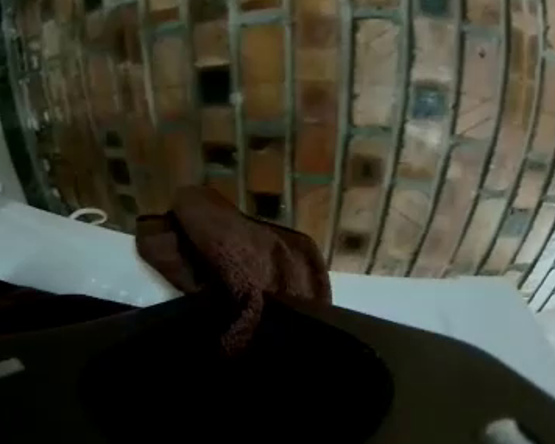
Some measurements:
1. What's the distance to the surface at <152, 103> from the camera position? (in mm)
roughly 252 millimeters
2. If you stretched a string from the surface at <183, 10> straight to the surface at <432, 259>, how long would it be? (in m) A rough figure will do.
roughly 0.46 meters
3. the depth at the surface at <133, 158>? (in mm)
roughly 304 millimeters
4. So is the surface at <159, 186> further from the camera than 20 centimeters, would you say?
yep
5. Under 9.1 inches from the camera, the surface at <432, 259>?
nope
